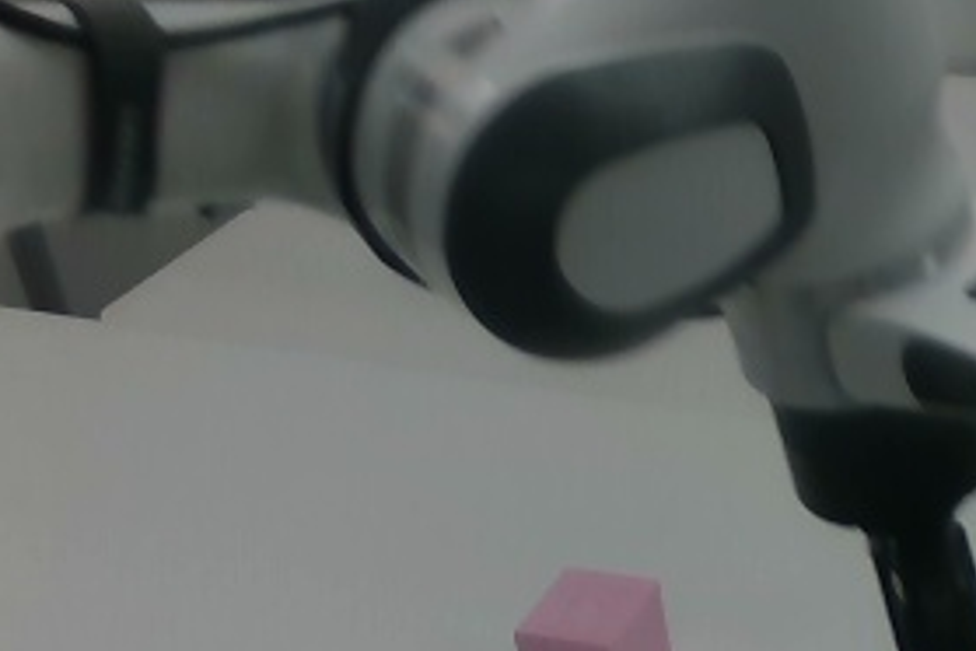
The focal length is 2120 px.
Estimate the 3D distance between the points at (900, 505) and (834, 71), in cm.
15.8
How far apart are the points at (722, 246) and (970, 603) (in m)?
0.161
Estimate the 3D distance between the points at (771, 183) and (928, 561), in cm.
17.0
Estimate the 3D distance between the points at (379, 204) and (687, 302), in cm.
9.8
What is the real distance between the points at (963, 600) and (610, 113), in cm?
21.2
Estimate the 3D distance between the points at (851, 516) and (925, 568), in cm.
3.1
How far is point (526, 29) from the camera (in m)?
0.593
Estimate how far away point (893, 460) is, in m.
0.699
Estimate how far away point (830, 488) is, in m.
0.713
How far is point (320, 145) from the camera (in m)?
0.663
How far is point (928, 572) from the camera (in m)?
0.717
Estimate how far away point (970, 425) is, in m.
0.706
